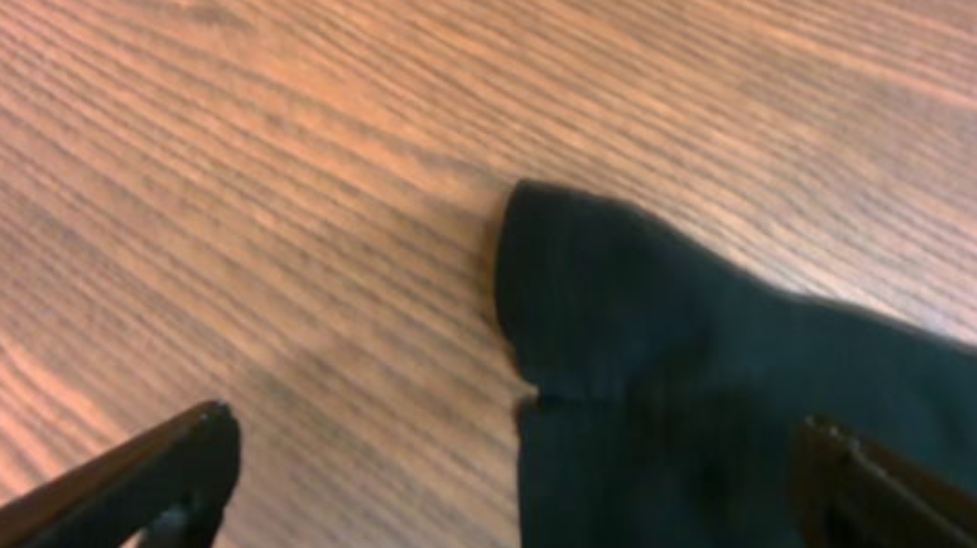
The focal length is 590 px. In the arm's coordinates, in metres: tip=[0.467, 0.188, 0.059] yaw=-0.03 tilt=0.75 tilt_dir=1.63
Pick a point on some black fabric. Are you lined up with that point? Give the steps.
Black fabric: at (682, 362)
Spot straight below the gripper: (533, 424)
Error right in the image ~ 0.040 m
Error up in the image ~ 0.016 m
Image right, in the arm's axes = (cos(yaw), sin(yaw)) = (cos(-0.03), sin(-0.03)) = (1.000, -0.030)
Image up, in the arm's axes = (-sin(yaw), cos(yaw)) = (0.030, 1.000)
Move = error right * image right + error up * image up = 0.040 * (1.000, -0.030) + 0.016 * (0.030, 1.000) = (0.040, 0.015) m
Target = tip + move = (0.467, 0.188) + (0.040, 0.015) = (0.507, 0.203) m
Distance to move = sqrt(0.040**2 + 0.015**2) = 0.043 m
Lined up (within 0.02 m)? 0.043 >= 0.02, so no
